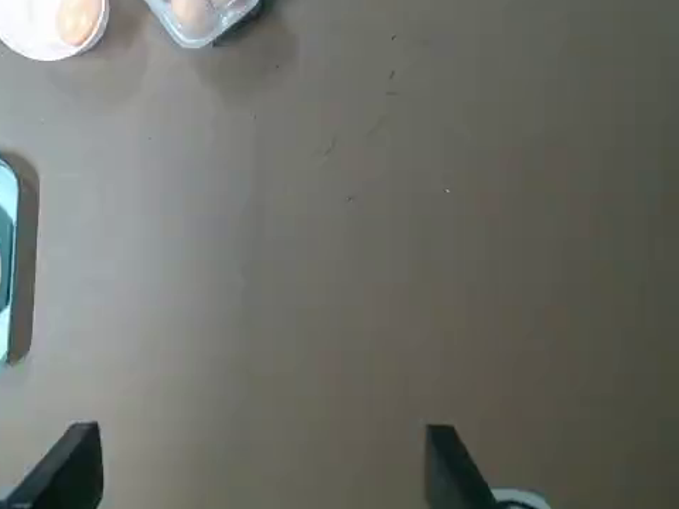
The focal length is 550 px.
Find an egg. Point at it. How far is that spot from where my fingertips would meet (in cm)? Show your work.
Where the fingertips would meet: pixel (267, 431), depth ≈ 15.6 cm
Egg: pixel (78, 16), depth ≈ 53.1 cm
Forward = object depth − fingertip depth = 53.1 − 15.6 = 37.5 cm
Right of the fingertips ≈ -20.5 cm
Down from the fingertips ≈ -27.3 cm
Distance = √(forward² + right² + down²) = √(37.5² + (-20.5)² + (-27.3)²) = 50.7 cm
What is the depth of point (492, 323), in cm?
60.9
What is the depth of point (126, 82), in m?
0.57
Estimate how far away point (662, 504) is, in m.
0.64
